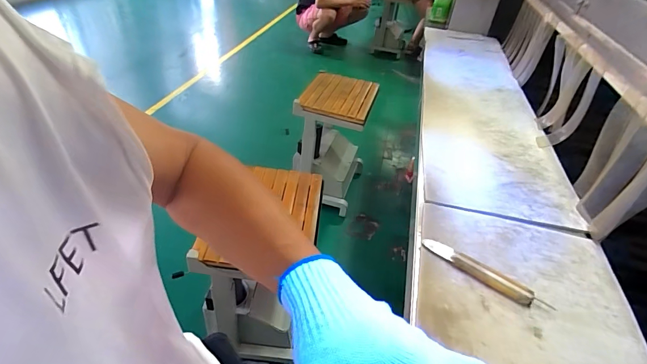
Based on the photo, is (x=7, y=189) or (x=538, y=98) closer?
(x=7, y=189)

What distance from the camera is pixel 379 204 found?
1772mm

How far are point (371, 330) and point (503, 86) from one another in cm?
113.8

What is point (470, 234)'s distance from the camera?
0.598 metres

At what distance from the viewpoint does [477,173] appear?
738 mm

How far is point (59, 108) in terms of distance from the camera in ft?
0.804

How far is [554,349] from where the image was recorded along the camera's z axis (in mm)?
456

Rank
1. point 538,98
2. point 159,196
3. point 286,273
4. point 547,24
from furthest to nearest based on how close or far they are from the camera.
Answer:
point 538,98 > point 547,24 > point 159,196 > point 286,273

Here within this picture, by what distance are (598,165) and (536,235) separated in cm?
20.7

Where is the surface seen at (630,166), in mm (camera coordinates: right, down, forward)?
(498, -25, 573)

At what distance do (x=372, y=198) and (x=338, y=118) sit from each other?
1.829 ft

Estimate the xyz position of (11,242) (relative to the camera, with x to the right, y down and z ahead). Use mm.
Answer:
(-186, 36, 218)

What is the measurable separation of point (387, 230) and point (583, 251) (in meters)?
1.067

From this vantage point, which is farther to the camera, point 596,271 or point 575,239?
point 575,239

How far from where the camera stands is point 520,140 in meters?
0.868

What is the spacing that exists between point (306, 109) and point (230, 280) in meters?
0.736

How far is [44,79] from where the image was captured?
0.775 feet

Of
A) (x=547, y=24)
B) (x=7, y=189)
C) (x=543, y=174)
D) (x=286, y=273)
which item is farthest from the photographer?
(x=547, y=24)

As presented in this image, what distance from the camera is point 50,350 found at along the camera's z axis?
9.17 inches

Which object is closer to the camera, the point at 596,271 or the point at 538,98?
the point at 596,271

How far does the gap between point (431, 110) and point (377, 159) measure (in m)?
1.204

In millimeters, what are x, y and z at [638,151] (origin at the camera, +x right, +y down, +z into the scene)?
(503, -48, 565)

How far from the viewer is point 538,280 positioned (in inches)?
21.24
